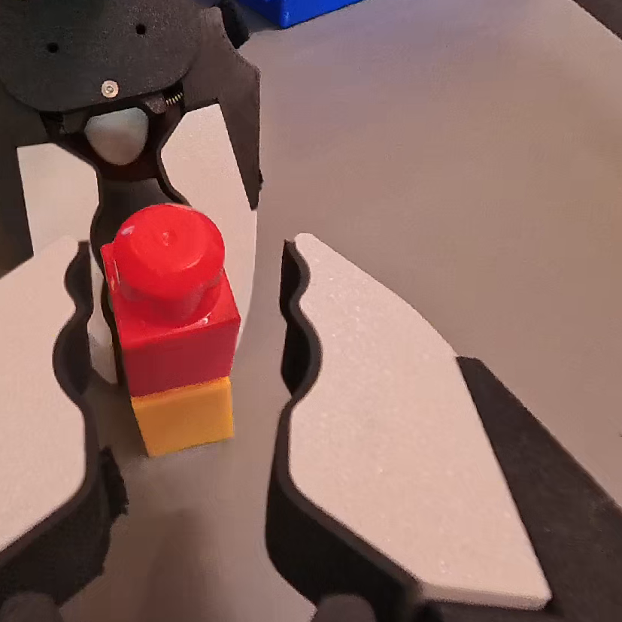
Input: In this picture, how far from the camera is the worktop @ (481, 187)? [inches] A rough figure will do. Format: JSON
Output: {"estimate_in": 13}
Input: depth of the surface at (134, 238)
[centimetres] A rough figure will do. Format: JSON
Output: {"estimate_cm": 13}
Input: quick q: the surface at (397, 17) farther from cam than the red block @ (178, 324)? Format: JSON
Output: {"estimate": true}
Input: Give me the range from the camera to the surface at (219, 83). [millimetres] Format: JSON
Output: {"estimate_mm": 208}
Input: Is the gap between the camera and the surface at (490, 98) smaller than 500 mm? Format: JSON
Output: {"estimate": true}
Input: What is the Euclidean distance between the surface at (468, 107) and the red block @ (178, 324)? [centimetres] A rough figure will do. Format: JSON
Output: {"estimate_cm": 27}
